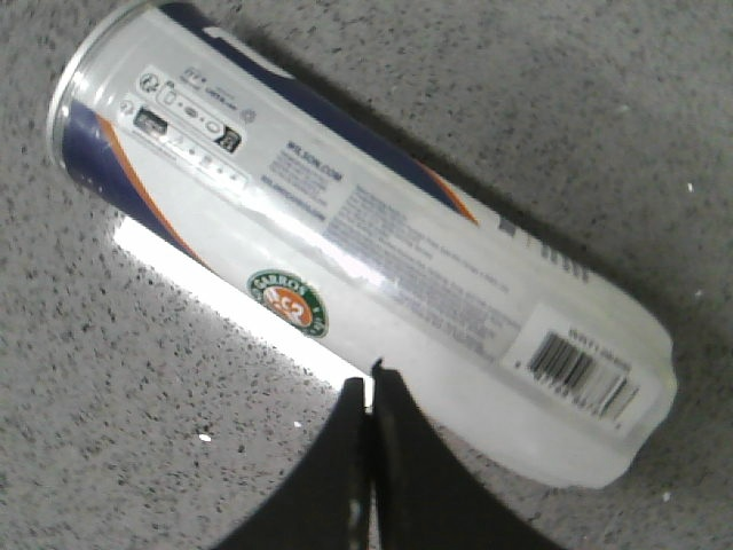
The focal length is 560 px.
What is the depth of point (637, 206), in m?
0.234
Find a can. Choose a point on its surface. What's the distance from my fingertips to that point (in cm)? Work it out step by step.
Where the fingertips would meet: at (377, 416), depth ≈ 11.7 cm
Can: at (512, 344), depth ≈ 17.3 cm
Ahead = object depth - fingertip depth = 17.3 - 11.7 = 5.6 cm
Right of the fingertips ≈ 4.3 cm
Down from the fingertips ≈ -0.7 cm
Distance = sqrt(ahead^2 + right^2 + down^2) = sqrt(5.6^2 + 4.3^2 + (-0.7)^2) = 7.1 cm
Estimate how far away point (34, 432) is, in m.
0.253
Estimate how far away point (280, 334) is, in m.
0.245
